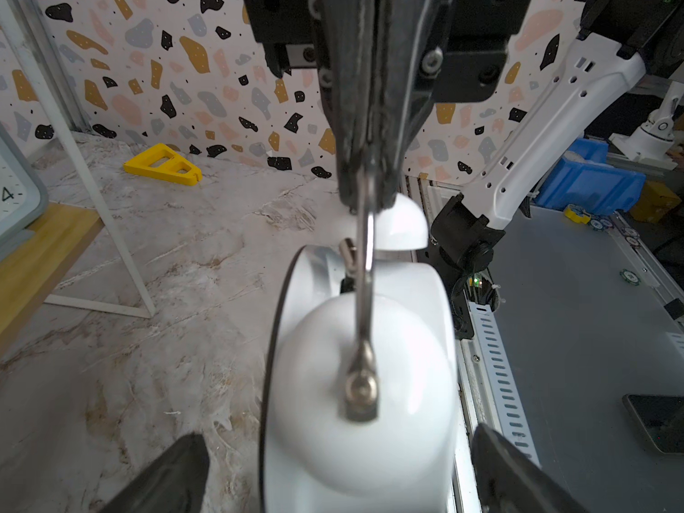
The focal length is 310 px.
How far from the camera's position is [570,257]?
0.640 metres

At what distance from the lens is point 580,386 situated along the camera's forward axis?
0.439 metres

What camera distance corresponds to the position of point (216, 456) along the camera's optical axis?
0.309 meters

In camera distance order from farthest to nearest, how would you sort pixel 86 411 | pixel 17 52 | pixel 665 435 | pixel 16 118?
1. pixel 16 118
2. pixel 665 435
3. pixel 86 411
4. pixel 17 52

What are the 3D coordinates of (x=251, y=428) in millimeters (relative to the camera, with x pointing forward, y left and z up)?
(332, 102, -181)

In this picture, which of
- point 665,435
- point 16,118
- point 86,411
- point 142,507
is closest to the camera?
point 142,507

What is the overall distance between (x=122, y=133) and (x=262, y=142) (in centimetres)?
30.9

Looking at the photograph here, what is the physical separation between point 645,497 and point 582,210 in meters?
0.587

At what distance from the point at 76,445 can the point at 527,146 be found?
57.7 centimetres

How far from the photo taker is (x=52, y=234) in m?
0.261

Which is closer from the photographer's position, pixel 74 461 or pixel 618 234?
pixel 74 461

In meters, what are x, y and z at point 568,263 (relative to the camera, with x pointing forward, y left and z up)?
(0.626, -0.463, -0.015)

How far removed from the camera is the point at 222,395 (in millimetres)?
350

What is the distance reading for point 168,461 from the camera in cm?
7.6

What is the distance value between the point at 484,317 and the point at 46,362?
23.18 inches

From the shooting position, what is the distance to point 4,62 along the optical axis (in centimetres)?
54.5

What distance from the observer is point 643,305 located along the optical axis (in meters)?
0.579

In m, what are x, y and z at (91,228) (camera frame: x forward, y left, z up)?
(0.277, 0.227, 0.024)

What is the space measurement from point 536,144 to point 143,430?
530 millimetres

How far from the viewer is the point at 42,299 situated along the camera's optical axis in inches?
9.10

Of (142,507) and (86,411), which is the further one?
(86,411)

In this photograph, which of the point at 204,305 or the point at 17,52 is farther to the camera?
the point at 204,305

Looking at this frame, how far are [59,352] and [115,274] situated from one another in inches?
4.53
